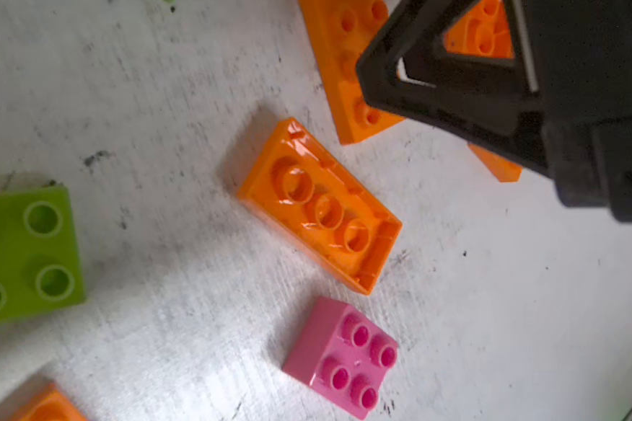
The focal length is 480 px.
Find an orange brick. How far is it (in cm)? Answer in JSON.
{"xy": [299, 189], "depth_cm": 17.1}
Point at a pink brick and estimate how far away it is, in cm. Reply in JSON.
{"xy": [343, 357], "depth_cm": 17.4}
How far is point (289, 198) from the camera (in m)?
0.17
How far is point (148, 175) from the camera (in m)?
0.15
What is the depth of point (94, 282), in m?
0.14
